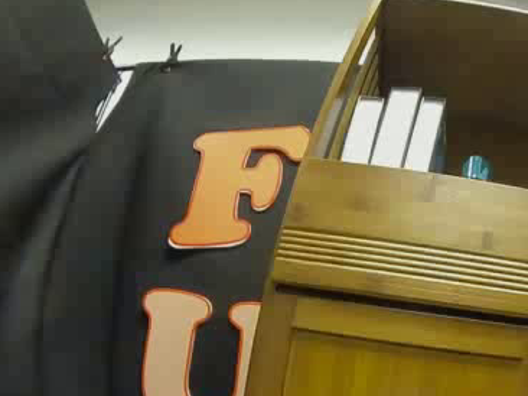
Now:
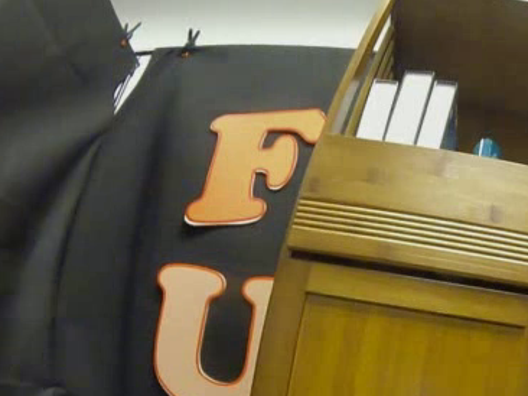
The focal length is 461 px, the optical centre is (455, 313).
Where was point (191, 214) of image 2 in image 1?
[174, 237]
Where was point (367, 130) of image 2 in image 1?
[352, 153]
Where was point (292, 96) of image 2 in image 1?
[276, 112]
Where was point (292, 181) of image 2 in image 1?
[277, 201]
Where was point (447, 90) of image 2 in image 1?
[435, 107]
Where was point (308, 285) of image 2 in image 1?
[295, 320]
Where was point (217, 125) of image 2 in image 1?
[200, 143]
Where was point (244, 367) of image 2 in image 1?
[233, 394]
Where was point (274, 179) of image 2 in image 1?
[259, 200]
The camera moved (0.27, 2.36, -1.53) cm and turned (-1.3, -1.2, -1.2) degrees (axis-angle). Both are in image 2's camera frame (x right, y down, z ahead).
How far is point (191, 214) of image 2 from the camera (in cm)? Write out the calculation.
Same point in image 1: (174, 237)
Lens distortion: too large to triangulate
Depth by eye ≈ 83.1 cm
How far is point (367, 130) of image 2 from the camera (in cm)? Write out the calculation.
Same point in image 1: (352, 153)
Lens distortion: too large to triangulate
Depth by eye ≈ 55.5 cm
